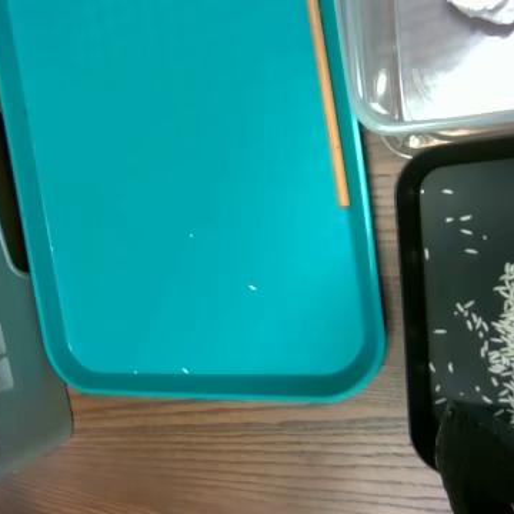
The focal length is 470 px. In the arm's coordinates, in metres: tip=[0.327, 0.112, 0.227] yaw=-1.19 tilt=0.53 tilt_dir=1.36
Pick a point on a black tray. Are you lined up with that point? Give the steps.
Black tray: at (493, 170)
Where the gripper would land: (367, 266)
Gap right in the picture ≈ 0.066 m
Gap up in the picture ≈ 0.059 m
Picture right, in the arm's axes = (cos(yaw), sin(yaw)) = (cos(-1.19), sin(-1.19)) = (0.372, -0.928)
Picture up, in the arm's axes = (-sin(yaw), cos(yaw)) = (0.928, 0.372)
Move = gap right × picture right + gap up × picture up = 0.066 × (0.372, -0.928) + 0.059 × (0.928, 0.372) = (0.079, -0.039) m
New position = tip + move = (0.327, 0.112) + (0.079, -0.039) = (0.406, 0.073) m
Distance to move = √(0.079² + (-0.039)²) = 0.088 m
Lined up (within 0.02 m)? 0.088 ≥ 0.02, so no
